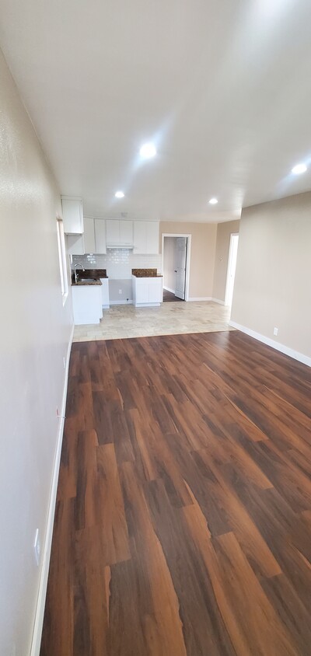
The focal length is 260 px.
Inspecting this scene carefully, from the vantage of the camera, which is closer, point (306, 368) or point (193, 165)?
point (193, 165)

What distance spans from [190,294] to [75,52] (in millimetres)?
7192

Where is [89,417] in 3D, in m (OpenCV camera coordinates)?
(-0.63, 0.86, 2.50)

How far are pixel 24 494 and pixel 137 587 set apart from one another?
0.75m

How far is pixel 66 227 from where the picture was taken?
418 centimetres

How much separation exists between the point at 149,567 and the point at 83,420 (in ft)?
4.42

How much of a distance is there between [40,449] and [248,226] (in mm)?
4862

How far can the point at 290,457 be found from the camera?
6.74 feet

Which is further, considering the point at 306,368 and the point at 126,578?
the point at 306,368

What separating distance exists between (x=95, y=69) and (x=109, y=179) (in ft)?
6.51

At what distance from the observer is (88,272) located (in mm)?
7102

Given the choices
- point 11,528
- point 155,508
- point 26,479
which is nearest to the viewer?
point 11,528

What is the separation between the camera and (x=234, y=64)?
3.81 ft

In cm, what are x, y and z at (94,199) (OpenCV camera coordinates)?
(-101, -213, 436)

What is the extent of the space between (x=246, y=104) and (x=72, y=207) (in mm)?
3405

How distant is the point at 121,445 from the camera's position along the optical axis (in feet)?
7.04

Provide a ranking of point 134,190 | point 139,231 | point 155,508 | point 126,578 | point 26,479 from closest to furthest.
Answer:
point 26,479 < point 126,578 < point 155,508 < point 134,190 < point 139,231

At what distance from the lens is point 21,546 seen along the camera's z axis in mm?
927

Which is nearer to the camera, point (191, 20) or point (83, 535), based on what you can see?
point (191, 20)

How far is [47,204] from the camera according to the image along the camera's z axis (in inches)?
89.5

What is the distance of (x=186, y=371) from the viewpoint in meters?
3.51

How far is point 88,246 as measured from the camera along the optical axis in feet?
21.4

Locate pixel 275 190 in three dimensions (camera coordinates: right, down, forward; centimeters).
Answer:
(161, -185, 352)
